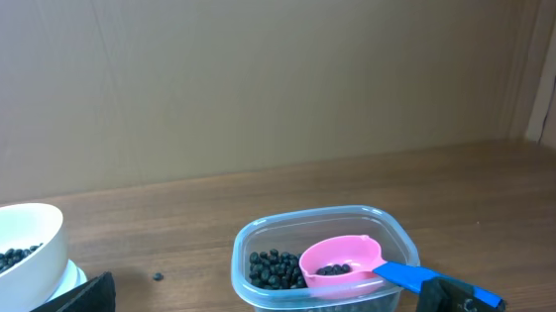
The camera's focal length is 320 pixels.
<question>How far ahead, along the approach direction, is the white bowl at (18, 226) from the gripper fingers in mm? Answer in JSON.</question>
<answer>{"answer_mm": 238}</answer>
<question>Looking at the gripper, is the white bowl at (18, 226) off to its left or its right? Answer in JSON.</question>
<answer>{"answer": "left"}</answer>
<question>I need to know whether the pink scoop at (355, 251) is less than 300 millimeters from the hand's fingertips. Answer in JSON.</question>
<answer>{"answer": true}</answer>
